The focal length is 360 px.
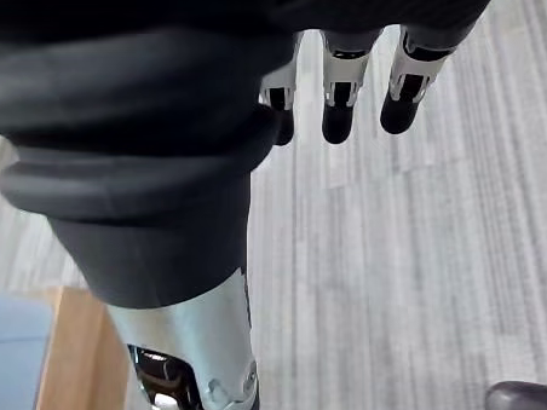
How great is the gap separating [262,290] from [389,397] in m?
0.299

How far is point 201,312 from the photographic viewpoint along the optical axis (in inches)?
2.65

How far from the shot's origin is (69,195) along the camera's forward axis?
0.177ft

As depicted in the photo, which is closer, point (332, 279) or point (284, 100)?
point (284, 100)

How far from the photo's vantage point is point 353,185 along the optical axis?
0.695m

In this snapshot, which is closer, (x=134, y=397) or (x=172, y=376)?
(x=172, y=376)

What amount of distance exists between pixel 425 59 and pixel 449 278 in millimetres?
507

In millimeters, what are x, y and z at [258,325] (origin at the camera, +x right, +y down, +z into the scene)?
(-29, 236, 709)

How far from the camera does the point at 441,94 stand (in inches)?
26.29

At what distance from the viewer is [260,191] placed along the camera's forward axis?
819 mm

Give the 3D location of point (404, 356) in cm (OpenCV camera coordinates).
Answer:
(20.1, 23.1, 55.0)

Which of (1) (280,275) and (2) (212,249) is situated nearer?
(2) (212,249)

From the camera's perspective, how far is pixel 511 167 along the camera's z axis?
0.566 metres

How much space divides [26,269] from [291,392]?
1186 mm

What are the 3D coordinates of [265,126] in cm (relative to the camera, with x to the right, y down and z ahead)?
(-0.1, -1.4, 6.7)

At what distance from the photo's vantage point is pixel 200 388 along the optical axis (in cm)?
7.3

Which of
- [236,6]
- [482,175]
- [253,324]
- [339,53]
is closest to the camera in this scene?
[236,6]

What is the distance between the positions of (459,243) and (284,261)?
1.030 ft

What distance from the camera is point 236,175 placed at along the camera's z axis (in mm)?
63

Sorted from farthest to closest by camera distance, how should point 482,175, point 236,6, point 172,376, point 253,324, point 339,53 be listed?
point 253,324 → point 482,175 → point 339,53 → point 172,376 → point 236,6

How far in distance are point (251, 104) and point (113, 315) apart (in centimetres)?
4.6

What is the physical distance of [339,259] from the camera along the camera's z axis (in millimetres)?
661

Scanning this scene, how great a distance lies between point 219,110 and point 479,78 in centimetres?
72.6
